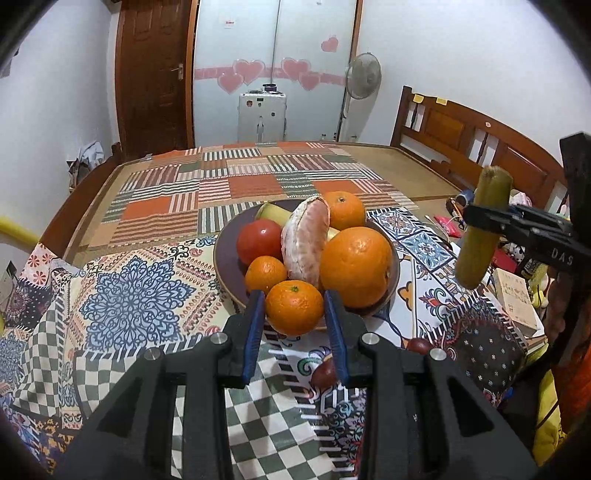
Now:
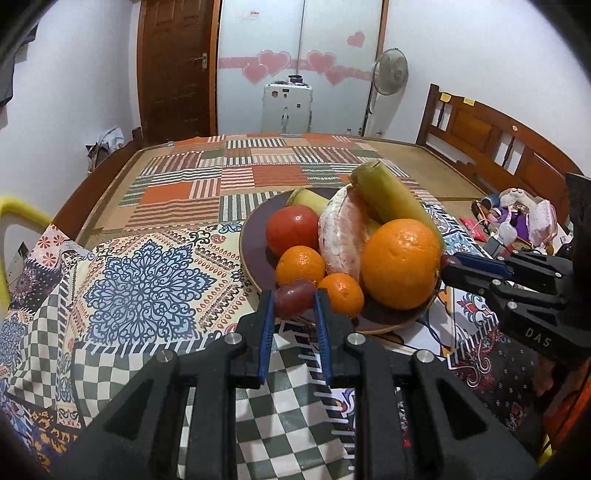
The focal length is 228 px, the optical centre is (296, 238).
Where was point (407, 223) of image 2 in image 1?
[357, 231]
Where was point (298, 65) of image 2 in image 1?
[272, 74]
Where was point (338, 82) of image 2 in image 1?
[312, 88]
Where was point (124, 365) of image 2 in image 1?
[120, 368]
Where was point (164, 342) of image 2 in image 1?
[154, 345]
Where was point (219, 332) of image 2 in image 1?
[200, 334]
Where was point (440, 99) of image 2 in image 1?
[413, 100]
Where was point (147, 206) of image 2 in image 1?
[129, 221]
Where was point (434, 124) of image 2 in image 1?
[408, 126]
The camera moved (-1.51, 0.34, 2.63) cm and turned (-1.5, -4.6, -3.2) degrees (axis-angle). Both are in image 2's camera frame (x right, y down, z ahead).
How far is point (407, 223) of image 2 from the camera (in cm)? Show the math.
In image 1: (357, 231)
Lens distortion: too large to triangulate
Estimated depth ~ 14.2 cm
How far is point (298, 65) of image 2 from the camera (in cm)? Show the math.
In image 1: (272, 74)
Lens distortion: too large to triangulate
Estimated depth ~ 155.3 cm
